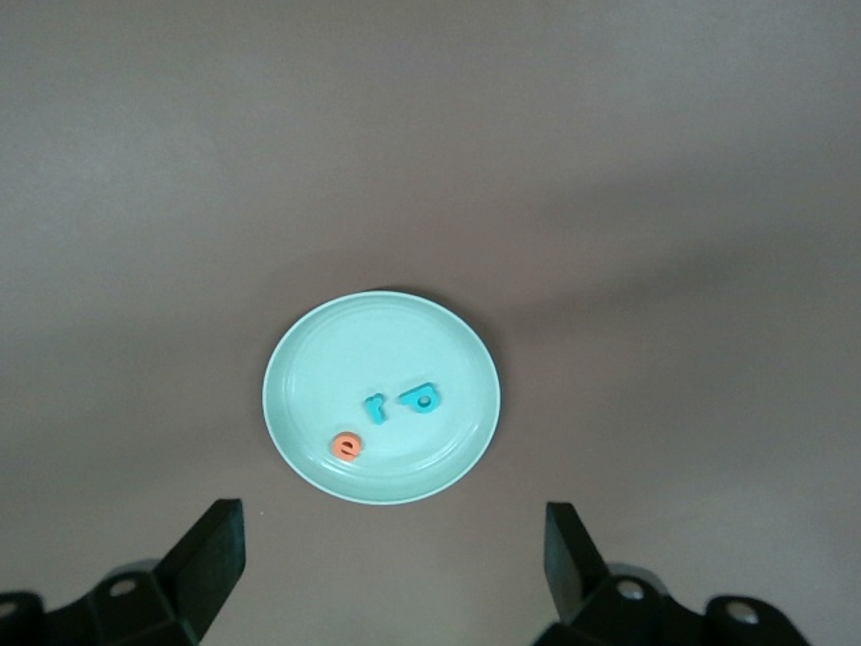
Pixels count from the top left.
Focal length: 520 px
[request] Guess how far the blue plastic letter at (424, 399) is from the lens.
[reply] 460 millimetres.
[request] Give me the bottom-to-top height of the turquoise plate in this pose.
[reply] 17 millimetres.
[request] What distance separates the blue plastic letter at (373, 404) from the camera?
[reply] 451 millimetres.
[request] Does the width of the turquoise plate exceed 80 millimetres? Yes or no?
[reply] Yes.
